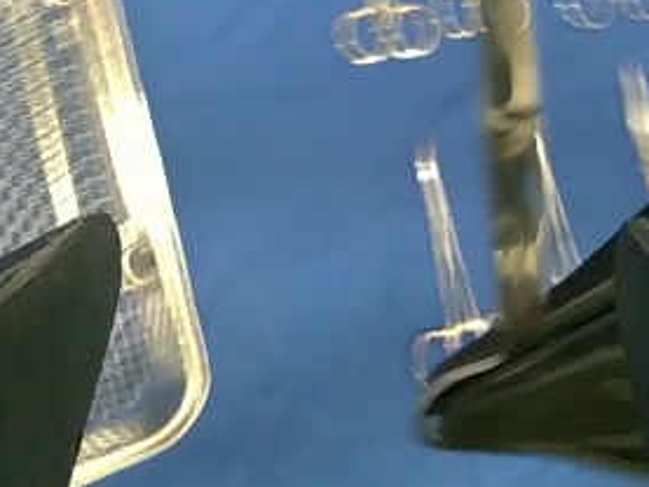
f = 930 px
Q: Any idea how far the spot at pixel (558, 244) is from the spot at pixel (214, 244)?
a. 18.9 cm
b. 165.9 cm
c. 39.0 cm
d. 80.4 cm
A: a
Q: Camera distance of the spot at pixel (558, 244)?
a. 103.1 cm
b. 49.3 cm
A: b
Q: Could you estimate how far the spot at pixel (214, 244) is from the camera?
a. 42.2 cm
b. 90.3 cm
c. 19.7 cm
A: a
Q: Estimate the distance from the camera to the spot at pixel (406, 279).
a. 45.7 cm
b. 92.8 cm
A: a
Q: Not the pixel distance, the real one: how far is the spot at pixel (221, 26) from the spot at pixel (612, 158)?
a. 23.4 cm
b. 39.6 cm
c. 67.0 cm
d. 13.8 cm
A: a
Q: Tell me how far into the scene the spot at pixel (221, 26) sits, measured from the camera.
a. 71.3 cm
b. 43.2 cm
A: b
